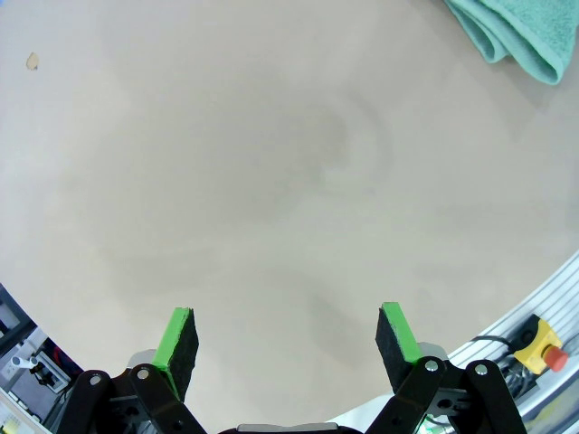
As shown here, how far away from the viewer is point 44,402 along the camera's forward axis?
1502mm

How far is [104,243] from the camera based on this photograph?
26.8cm

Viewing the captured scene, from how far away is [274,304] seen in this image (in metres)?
0.28

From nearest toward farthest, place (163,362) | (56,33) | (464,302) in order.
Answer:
(163,362), (56,33), (464,302)

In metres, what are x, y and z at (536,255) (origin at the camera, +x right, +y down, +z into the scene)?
(0.248, 0.033, 0.260)

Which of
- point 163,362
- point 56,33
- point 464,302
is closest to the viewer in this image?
point 163,362

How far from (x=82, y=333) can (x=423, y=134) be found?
0.40 metres

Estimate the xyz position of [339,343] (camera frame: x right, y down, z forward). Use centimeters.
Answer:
(4.9, 11.6, 29.7)

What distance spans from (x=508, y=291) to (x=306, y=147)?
0.811 ft

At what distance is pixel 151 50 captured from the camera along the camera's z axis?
210mm

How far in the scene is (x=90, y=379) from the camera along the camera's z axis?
0.09 metres

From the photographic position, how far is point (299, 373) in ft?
1.03

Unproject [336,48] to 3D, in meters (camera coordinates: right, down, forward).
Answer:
(0.034, -0.123, 0.209)

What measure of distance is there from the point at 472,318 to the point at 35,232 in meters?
0.46

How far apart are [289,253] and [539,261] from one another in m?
0.25

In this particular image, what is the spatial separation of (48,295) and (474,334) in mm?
469

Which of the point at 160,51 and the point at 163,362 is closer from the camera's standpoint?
the point at 163,362

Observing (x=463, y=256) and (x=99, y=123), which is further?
(x=463, y=256)

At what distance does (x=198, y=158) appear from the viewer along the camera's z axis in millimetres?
240

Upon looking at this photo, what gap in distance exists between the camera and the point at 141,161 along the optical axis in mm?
241

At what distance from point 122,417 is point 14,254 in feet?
1.05

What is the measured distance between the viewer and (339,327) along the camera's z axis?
0.954 feet
